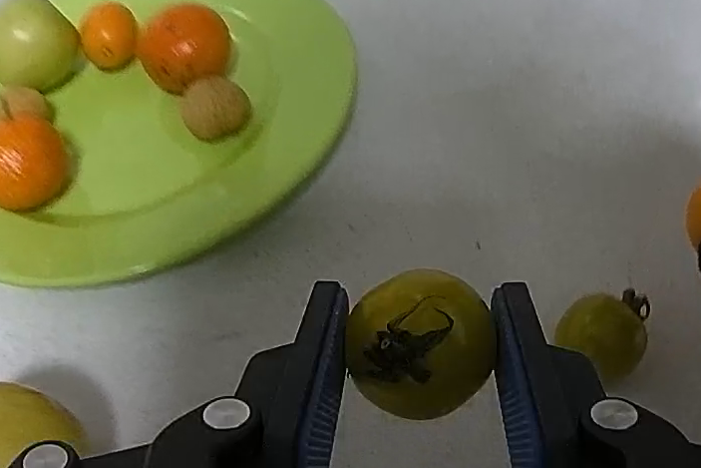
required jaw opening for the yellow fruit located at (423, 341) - 3 cm
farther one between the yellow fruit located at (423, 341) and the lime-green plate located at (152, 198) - The lime-green plate
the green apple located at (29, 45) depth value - 24 cm
